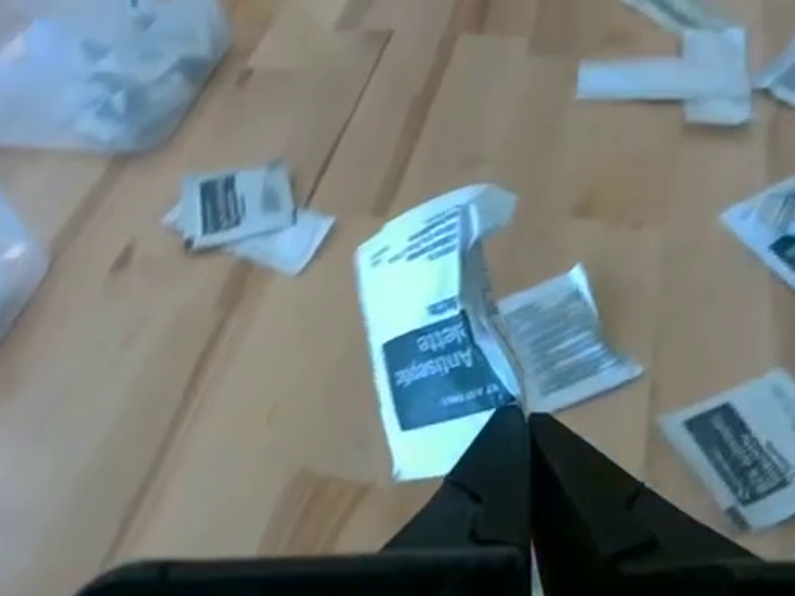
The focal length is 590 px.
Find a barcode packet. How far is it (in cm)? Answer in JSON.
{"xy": [759, 443], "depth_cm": 21.1}
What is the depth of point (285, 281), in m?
0.274
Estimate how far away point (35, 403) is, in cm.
25.2
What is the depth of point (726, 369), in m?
0.230
